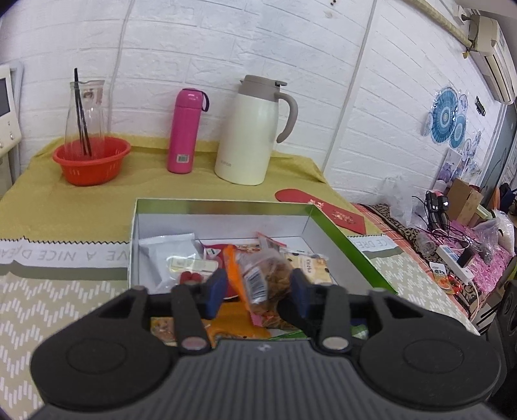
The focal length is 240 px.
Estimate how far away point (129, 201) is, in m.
0.378
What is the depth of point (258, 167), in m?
0.572
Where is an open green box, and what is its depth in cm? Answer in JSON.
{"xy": [339, 235], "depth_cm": 34.3}
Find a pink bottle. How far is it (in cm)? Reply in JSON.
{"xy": [185, 129], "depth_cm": 49.3}
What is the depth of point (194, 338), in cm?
6.1
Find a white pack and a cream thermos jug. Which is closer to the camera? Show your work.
White pack: pixel (174, 248), depth ≈ 27.4 cm
Cream thermos jug: pixel (252, 129), depth ≈ 51.5 cm
Comparison: 27.4 < 51.5
Closer: white pack
